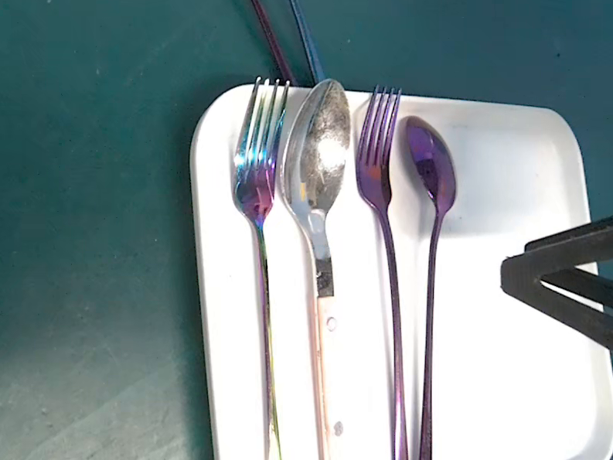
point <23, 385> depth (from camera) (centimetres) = 17.9
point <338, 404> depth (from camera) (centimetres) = 26.9
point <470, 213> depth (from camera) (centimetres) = 35.1
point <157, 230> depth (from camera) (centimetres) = 21.8
